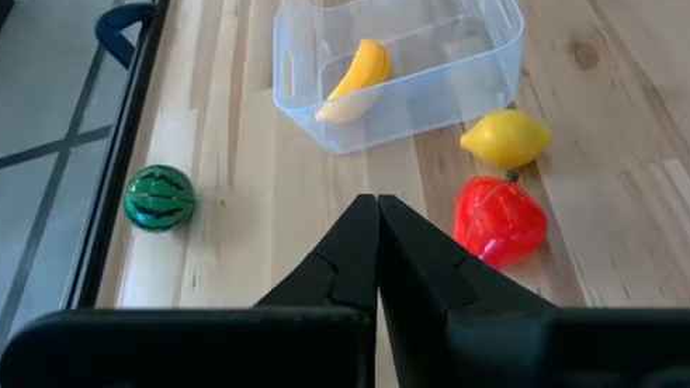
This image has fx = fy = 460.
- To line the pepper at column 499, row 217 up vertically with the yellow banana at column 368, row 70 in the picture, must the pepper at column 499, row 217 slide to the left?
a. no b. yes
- b. yes
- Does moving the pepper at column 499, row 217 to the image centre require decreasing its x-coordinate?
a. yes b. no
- a. yes
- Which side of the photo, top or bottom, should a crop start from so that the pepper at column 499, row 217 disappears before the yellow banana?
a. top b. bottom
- b. bottom
